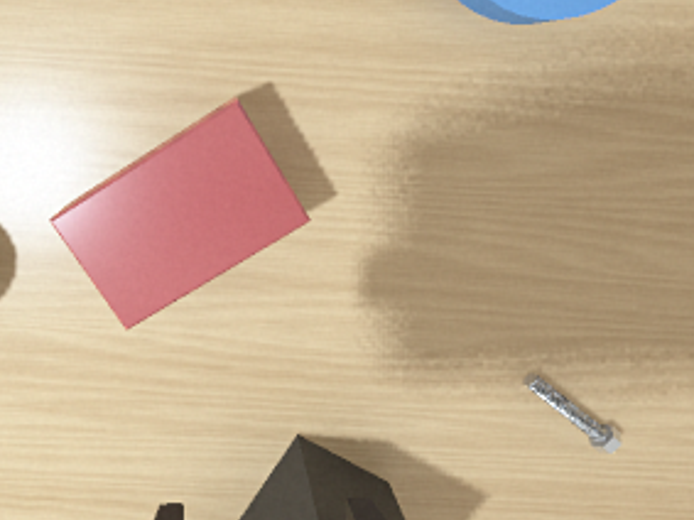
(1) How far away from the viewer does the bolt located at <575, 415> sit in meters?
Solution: Roughly 0.265 metres.
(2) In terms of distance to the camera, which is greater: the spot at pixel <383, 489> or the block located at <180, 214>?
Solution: The spot at pixel <383, 489>.
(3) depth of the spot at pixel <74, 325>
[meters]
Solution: Roughly 0.222 metres.
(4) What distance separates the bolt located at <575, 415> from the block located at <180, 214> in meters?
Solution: Roughly 0.167 metres.
